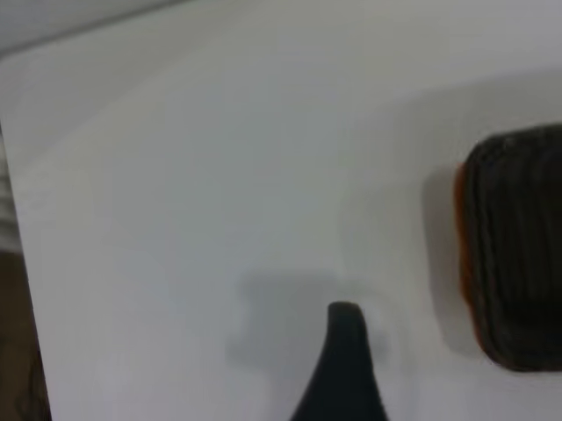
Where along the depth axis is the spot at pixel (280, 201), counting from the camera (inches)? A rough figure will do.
25 inches

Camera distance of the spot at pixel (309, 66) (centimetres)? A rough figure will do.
66 centimetres

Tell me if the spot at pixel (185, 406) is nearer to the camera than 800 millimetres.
yes

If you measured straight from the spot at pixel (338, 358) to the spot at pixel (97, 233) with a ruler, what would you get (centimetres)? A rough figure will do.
60 centimetres

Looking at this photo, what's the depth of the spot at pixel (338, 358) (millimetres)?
99 millimetres

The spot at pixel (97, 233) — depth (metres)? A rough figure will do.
0.65 metres

